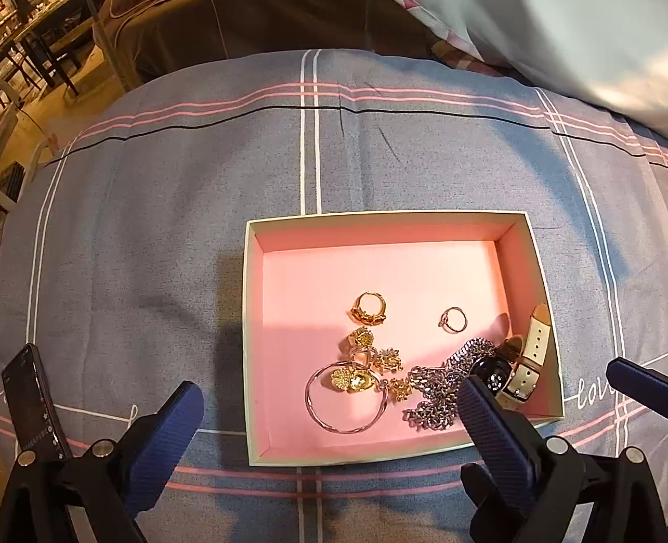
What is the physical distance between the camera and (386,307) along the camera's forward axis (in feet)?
0.74

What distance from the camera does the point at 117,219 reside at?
249 millimetres

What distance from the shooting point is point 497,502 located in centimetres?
7.3

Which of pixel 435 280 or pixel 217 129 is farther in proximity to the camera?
pixel 217 129

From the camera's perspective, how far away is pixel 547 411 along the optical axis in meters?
0.17

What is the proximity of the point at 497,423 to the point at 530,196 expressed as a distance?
258mm

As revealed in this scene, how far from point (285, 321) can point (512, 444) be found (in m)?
0.18

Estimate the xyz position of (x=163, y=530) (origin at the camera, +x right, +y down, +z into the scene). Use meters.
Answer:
(-0.131, 0.196, 0.157)

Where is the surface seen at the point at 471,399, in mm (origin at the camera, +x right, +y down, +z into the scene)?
(47, 43, 95)

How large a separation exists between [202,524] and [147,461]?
171 mm

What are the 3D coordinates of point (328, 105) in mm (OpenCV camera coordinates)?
(-5, -164, 286)

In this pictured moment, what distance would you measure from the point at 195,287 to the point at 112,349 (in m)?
0.09

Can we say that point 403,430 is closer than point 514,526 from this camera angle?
No

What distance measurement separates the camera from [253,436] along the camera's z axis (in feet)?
0.52

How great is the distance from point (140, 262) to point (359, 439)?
8.81 inches

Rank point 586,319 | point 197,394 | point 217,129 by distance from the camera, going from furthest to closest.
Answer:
1. point 217,129
2. point 586,319
3. point 197,394

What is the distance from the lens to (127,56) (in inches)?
26.00

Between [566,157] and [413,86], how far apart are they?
19.5 cm

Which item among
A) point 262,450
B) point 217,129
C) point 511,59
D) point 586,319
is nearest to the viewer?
point 262,450

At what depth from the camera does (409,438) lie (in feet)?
0.64

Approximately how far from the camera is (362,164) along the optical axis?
0.27 m

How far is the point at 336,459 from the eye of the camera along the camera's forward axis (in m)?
0.15

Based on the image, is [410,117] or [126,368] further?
[410,117]
